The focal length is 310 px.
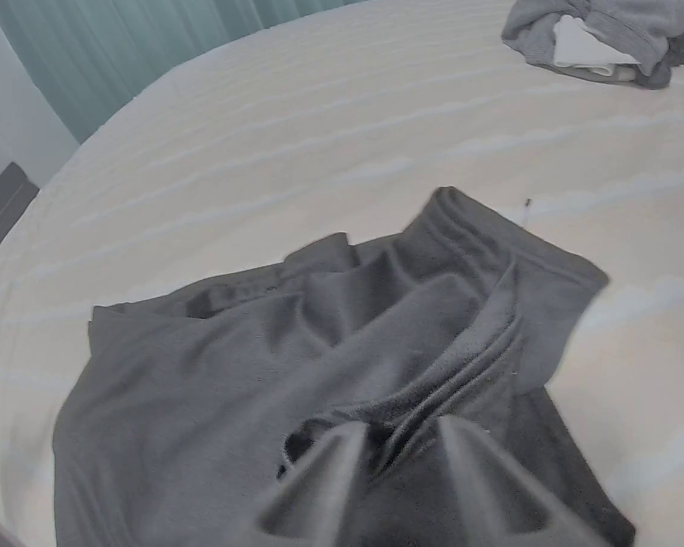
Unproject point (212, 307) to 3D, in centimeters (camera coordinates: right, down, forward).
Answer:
(-8.1, 2.1, 18.9)

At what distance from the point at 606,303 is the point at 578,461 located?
7.9 cm

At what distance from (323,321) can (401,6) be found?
0.873 meters

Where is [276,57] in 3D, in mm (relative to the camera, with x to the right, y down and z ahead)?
(-156, -456, 584)

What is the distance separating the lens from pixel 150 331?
218mm

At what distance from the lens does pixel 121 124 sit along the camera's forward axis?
74.3 cm

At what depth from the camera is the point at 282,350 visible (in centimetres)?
17.2

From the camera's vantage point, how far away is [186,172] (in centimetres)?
35.1

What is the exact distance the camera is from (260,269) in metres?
0.195

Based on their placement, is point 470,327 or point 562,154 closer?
point 470,327

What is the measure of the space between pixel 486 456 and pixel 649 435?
78 millimetres

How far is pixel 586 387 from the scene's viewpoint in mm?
106

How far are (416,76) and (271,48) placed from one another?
548mm

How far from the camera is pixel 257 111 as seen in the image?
39.7cm

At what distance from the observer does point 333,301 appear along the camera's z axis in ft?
0.586

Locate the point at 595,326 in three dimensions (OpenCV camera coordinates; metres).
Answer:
(0.121, 0.027, 0.118)

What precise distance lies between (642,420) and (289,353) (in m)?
0.176

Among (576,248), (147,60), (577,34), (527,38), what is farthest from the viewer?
(147,60)

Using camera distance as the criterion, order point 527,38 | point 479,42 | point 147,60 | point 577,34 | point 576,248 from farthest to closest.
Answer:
point 147,60
point 479,42
point 527,38
point 577,34
point 576,248

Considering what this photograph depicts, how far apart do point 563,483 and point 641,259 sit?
0.416ft

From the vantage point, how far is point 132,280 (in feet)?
0.861

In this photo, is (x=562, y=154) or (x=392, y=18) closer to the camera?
(x=562, y=154)
